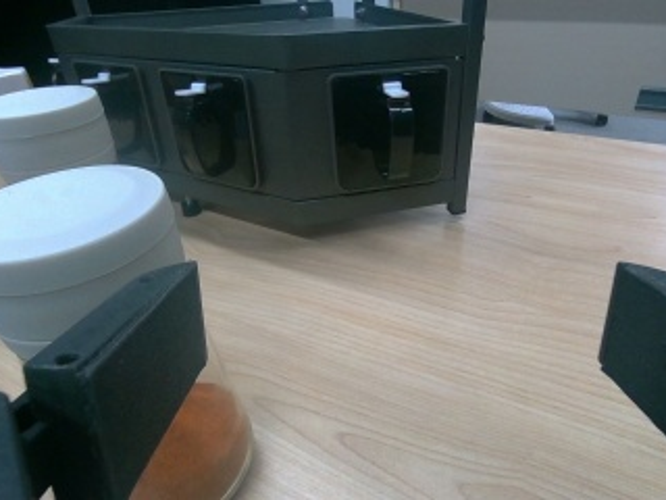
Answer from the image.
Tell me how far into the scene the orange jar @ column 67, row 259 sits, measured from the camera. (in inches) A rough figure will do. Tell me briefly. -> About 5 in from the camera.
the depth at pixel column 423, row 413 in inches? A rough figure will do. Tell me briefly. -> 10 in from the camera.
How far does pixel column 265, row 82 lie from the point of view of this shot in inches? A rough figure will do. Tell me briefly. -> Its depth is about 13 in.
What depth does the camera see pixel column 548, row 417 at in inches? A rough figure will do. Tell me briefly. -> Approximately 9 in.
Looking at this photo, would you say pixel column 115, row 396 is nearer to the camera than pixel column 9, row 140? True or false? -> True.
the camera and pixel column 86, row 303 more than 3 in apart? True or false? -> True.
